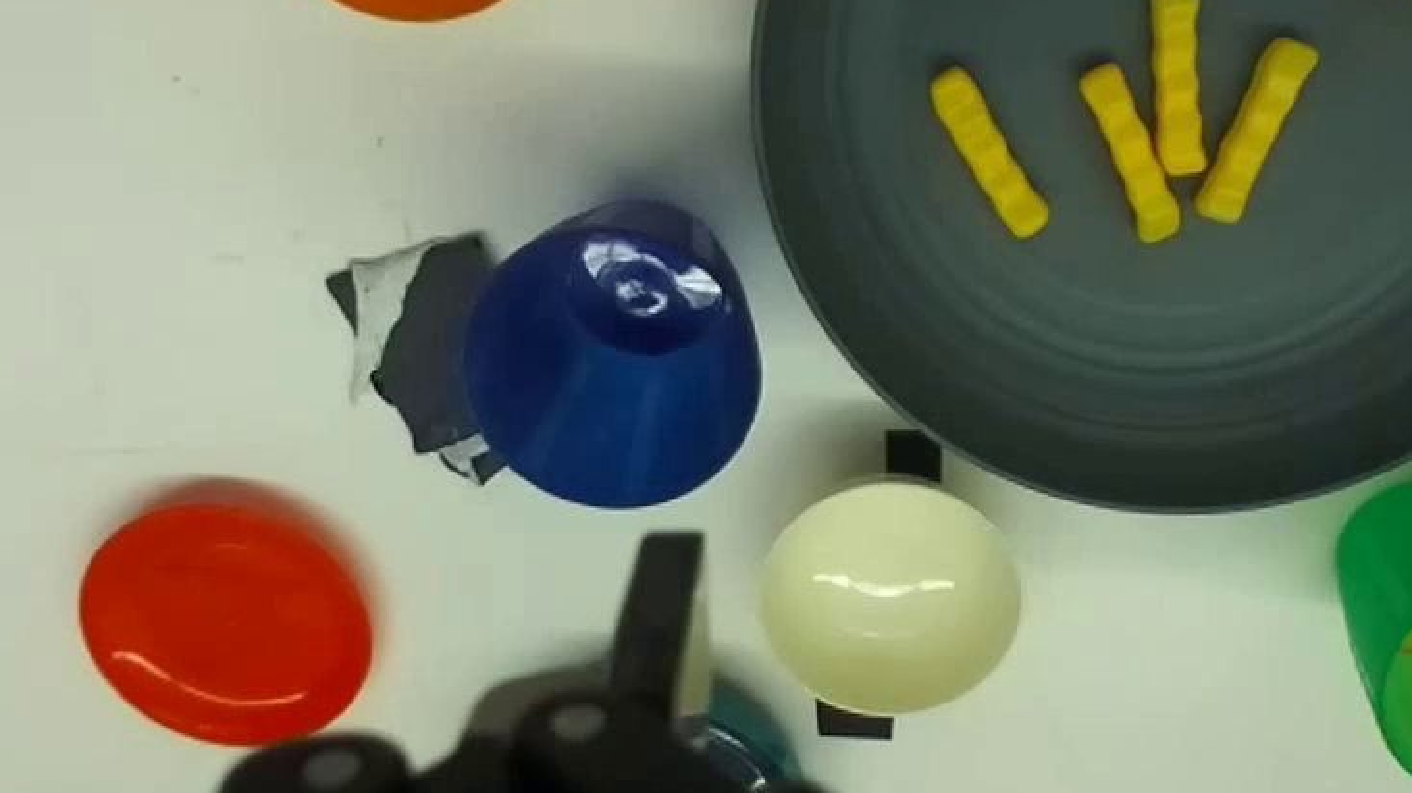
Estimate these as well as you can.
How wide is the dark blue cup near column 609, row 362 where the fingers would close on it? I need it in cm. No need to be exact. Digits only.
8
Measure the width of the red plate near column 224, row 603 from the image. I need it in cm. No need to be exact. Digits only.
9
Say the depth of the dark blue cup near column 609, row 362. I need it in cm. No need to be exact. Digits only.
40
